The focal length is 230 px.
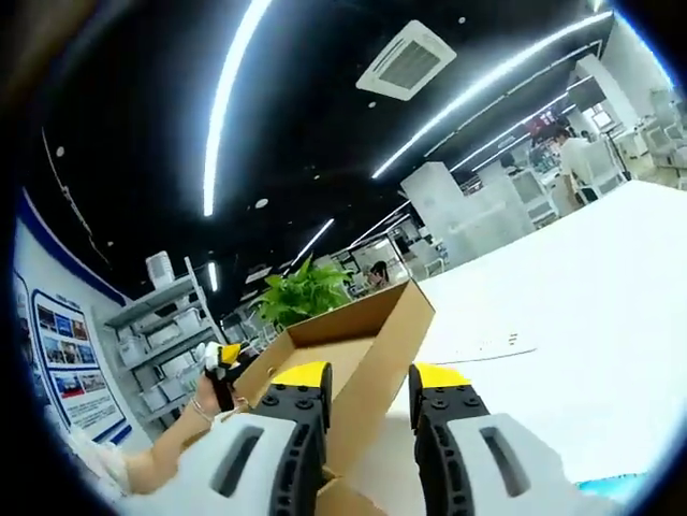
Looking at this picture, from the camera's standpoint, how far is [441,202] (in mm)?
4914

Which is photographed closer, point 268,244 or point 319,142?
point 319,142

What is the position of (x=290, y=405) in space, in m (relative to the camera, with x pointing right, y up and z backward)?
(-0.026, -0.052, -0.067)

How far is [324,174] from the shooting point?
11.052 feet

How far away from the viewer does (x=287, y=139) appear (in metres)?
2.211

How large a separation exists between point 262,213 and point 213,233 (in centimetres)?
91.1

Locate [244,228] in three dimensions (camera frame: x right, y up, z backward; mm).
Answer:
(-2028, 595, -3489)

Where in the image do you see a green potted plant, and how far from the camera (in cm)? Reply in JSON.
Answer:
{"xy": [301, 292], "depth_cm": 73.7}

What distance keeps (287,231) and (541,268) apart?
15.350 ft

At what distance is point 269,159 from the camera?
94.21 inches

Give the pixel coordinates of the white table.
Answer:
(569,312)

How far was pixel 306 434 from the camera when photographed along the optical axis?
0.054 m

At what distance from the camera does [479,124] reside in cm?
377.5

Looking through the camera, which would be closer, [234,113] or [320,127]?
[234,113]

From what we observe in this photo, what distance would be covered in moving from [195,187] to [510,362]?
9.678 ft

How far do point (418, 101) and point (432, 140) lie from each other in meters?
1.531

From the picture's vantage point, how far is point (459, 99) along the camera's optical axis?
2617mm

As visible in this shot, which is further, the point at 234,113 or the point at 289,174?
the point at 289,174

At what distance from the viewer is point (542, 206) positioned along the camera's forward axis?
5.182 ft
